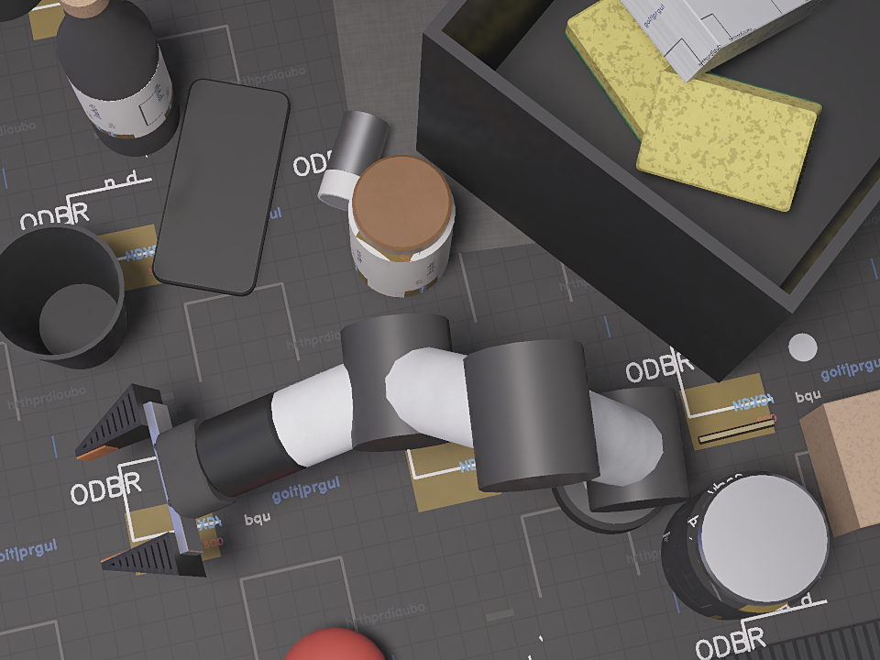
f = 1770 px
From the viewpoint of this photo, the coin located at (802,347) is 1195 millimetres away.
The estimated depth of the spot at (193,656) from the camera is 1143 millimetres.
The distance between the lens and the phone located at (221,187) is 1199 millimetres.
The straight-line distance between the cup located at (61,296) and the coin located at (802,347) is 499 millimetres.
